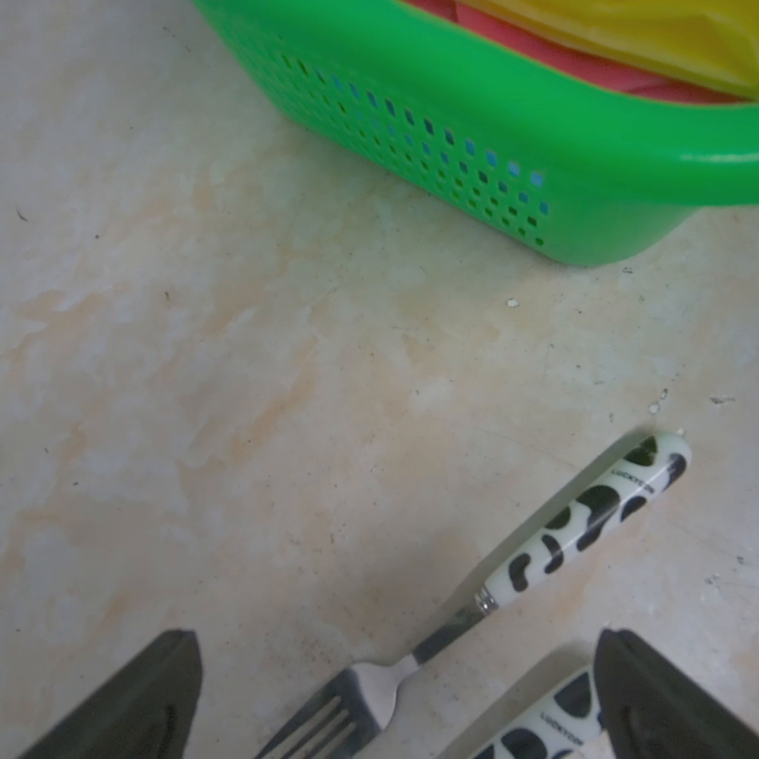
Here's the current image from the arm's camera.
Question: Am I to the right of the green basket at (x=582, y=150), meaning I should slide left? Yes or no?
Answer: No

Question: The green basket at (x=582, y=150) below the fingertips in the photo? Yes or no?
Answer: No.

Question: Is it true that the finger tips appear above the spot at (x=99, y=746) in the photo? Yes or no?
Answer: Yes.

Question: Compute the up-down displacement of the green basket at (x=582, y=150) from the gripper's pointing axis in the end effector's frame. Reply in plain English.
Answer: Approximately 0.091 metres up.

